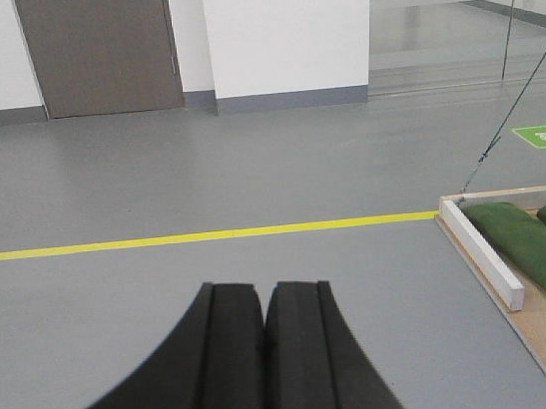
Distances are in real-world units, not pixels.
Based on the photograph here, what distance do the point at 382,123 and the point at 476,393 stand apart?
1772mm

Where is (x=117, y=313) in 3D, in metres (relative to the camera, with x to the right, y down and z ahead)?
(-0.464, 0.325, 1.478)

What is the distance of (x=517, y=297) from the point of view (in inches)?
51.75

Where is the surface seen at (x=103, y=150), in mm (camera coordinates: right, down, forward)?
(-926, -298, 2677)

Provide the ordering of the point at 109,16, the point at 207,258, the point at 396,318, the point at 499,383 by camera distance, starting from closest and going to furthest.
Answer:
1. the point at 499,383
2. the point at 396,318
3. the point at 207,258
4. the point at 109,16

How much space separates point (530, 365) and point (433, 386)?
0.243m

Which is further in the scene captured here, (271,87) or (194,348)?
(271,87)

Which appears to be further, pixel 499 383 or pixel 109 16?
pixel 109 16

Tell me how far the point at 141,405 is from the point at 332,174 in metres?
2.133

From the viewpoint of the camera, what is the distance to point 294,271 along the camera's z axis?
158.5 centimetres

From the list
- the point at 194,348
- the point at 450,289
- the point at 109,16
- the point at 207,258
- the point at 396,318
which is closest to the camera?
the point at 194,348

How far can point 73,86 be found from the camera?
313.9cm

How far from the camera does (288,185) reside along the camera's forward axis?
6.976ft

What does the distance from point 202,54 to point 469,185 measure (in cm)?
185.3

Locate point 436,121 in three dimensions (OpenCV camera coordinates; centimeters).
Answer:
(86.6, -44.3, 262.9)

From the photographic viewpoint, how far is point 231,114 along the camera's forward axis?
9.946ft

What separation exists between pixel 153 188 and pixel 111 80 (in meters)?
1.265

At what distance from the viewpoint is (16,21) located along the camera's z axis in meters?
2.936

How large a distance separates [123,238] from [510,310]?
4.284ft

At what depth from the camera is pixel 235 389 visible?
0.094 meters

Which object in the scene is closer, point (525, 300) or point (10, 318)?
point (525, 300)

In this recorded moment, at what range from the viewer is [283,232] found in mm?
1793

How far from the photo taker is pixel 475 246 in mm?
1504
